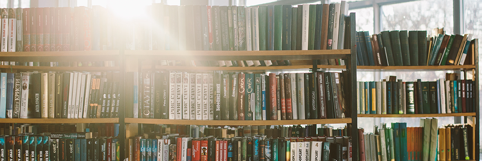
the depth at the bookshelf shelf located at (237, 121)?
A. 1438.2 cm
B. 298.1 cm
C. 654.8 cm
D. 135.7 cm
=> D
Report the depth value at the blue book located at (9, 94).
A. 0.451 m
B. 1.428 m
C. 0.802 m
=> B
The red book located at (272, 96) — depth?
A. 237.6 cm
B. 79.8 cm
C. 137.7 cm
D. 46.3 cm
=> C
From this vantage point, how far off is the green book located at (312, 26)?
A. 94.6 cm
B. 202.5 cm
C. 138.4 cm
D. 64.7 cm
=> C
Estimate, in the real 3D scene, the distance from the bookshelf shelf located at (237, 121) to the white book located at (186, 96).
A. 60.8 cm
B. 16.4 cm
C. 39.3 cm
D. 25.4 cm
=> D
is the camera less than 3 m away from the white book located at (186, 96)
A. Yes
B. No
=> A
